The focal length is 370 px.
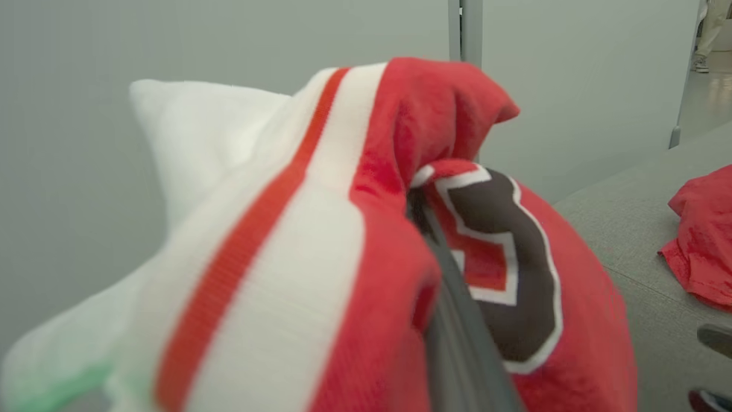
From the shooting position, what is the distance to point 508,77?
0.768 meters

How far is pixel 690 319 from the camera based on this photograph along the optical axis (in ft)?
1.269

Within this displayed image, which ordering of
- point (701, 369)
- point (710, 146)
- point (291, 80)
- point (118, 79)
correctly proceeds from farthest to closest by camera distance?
point (710, 146), point (291, 80), point (118, 79), point (701, 369)

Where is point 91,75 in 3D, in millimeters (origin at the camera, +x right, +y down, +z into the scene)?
(-345, -164, 447)

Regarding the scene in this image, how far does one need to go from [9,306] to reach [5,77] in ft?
1.071

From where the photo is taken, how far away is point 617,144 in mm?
1059

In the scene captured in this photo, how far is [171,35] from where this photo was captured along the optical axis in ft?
1.538

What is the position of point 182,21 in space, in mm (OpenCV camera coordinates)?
(-242, -244, 468)

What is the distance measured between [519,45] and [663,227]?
46.6 centimetres

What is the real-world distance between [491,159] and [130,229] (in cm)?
72.1

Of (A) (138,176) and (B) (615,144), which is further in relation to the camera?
(B) (615,144)

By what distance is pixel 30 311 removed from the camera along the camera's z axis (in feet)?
1.719

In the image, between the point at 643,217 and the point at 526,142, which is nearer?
the point at 643,217

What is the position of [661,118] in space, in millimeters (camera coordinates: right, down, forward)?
(974, -290, 1132)

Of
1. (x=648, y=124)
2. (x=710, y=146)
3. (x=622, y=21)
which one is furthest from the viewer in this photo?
(x=648, y=124)

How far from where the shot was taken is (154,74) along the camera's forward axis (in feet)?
1.574

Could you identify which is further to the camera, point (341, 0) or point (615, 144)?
point (615, 144)

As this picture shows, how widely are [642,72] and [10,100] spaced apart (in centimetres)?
137.5

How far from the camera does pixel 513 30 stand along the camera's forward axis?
72.8 centimetres

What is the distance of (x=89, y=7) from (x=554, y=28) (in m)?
0.849

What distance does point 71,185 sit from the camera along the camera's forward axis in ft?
1.610

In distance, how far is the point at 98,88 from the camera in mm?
455

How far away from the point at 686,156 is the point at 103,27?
3.242 ft
